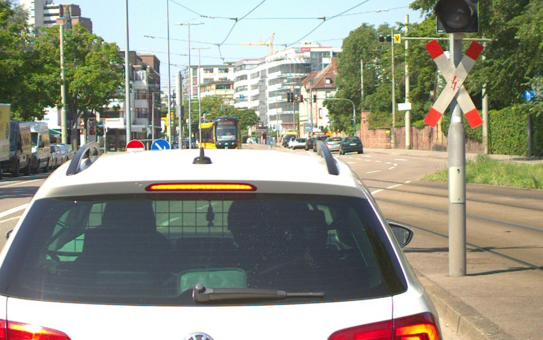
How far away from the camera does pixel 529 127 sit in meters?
72.7

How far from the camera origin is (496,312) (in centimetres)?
1121

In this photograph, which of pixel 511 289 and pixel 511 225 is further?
pixel 511 225

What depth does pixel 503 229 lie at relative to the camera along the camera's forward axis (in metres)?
20.6

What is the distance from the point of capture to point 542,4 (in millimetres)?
55945

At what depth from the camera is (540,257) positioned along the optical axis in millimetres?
16163

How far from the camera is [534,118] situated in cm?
7095

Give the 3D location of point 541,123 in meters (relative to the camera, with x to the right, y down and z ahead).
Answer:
(12.70, -2.18, 69.40)

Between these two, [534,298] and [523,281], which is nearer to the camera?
[534,298]

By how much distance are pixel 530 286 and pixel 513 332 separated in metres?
3.14

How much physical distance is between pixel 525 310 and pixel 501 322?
768mm

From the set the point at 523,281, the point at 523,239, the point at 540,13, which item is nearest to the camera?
the point at 523,281

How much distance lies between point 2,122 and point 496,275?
153 feet

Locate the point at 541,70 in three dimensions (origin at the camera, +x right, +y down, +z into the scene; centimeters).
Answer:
(1091, -398, 5965)

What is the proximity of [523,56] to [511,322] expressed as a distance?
163ft

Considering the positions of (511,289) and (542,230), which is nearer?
(511,289)

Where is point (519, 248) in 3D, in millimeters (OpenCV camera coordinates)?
(2943, 921, 17518)

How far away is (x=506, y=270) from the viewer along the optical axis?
1451 centimetres

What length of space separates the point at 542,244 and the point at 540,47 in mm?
47393

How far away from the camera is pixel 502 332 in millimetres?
10122

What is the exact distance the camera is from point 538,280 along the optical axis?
44.5 feet

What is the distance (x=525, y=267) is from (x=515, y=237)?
4.03m

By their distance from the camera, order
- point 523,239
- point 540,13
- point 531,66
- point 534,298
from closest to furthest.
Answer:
point 534,298, point 523,239, point 540,13, point 531,66
